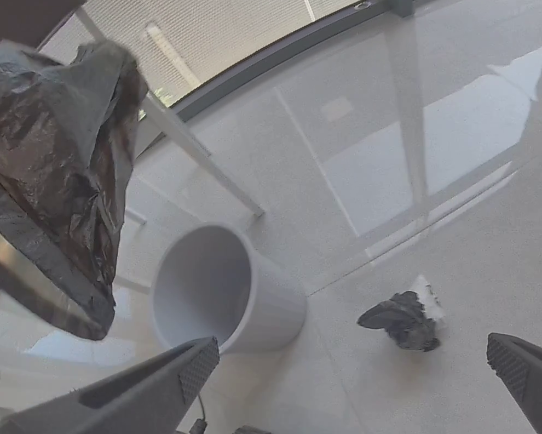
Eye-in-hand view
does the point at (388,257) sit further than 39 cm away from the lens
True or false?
true

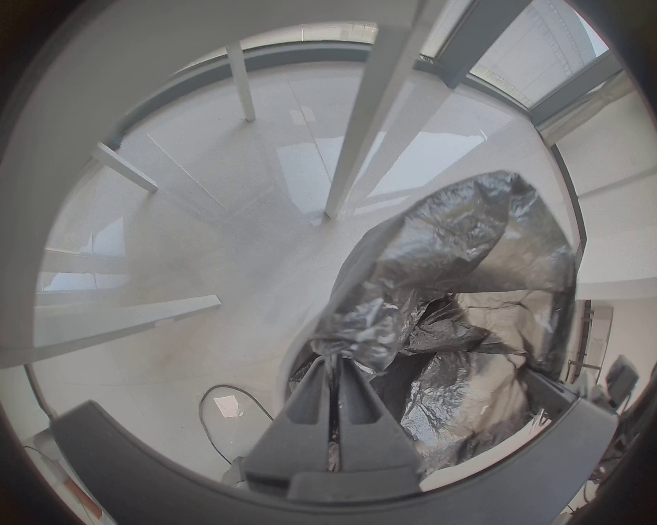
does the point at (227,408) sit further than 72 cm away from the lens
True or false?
false

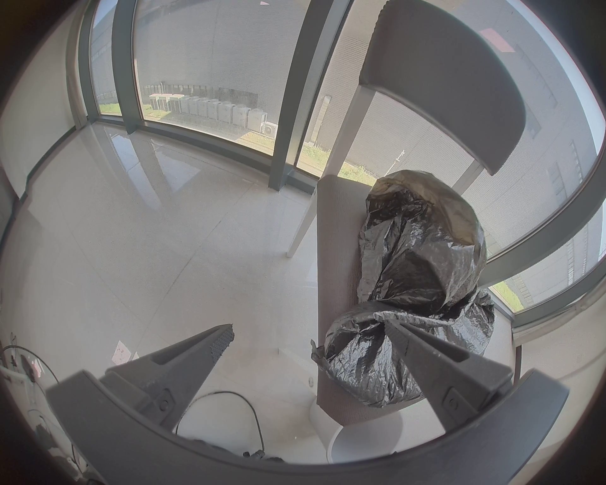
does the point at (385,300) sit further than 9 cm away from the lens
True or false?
true

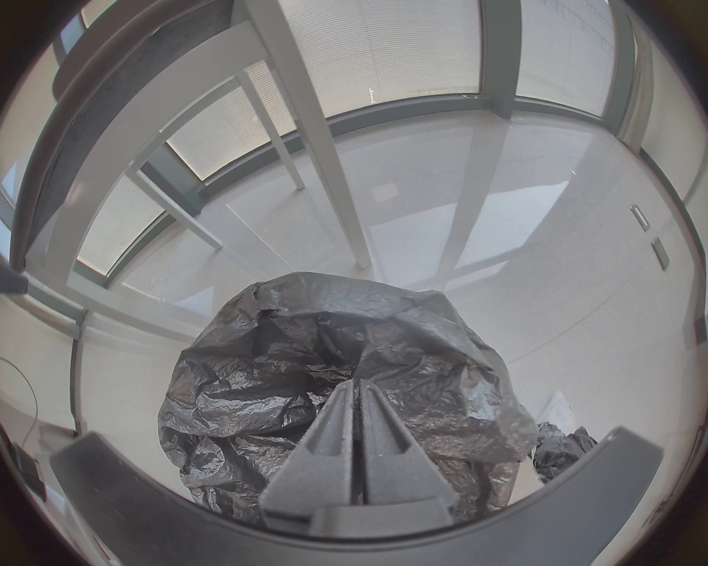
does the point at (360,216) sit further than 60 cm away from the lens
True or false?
false

